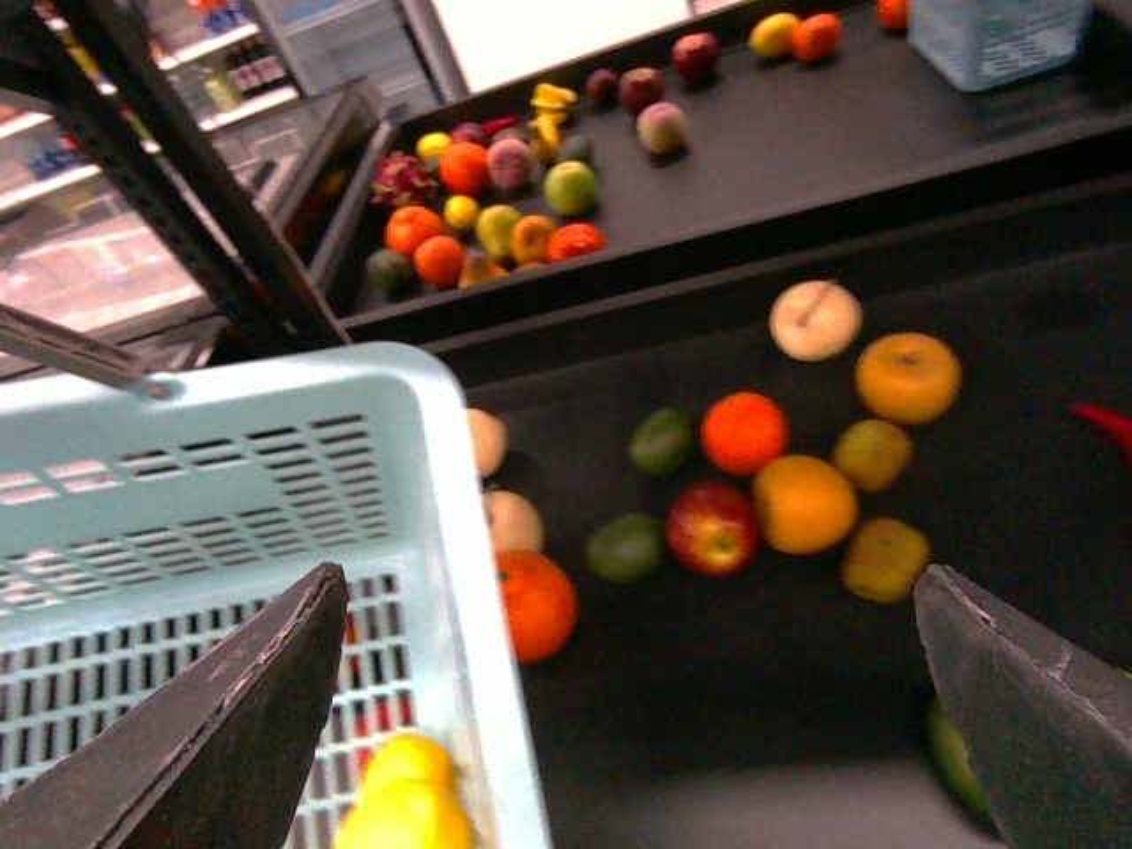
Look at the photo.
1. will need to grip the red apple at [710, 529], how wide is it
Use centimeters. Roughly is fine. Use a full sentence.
Side to side, the width of the red apple at [710, 529] is about 8 cm.
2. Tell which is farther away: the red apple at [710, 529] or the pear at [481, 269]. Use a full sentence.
As for the red apple at [710, 529] and the pear at [481, 269], the farther away is the pear.
